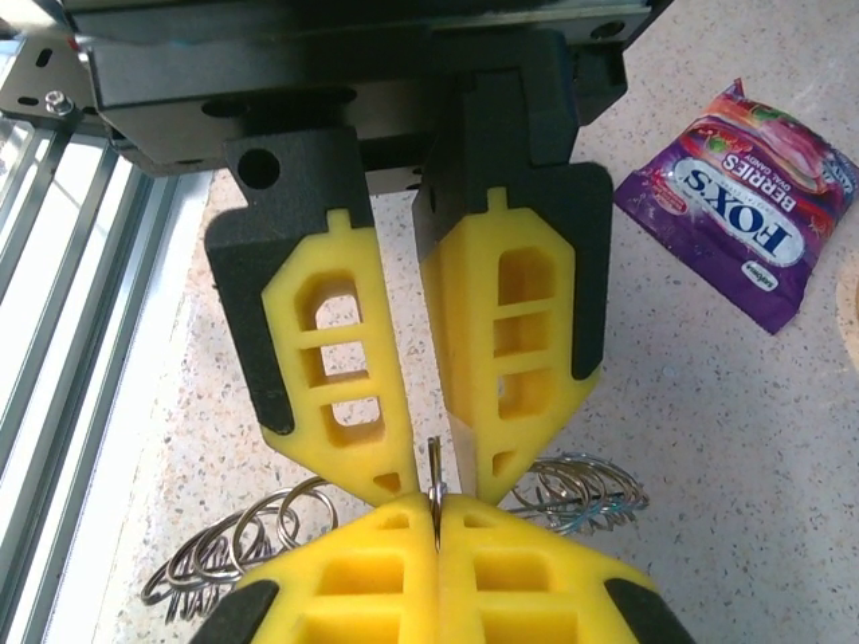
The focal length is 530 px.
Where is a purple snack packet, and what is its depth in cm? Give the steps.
Location: (745, 222)
Edges: (676, 137), (818, 254)
Size in pixels = sqrt((818 - 676)^2 + (254 - 137)^2) = 184 px
True size: about 11.8 cm
Depth = focal length * true size / size in pixels = 530 * 11.8 / 184 = 34.0 cm
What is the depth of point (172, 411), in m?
0.257
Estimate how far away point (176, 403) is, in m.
0.259
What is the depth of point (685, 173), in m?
0.342
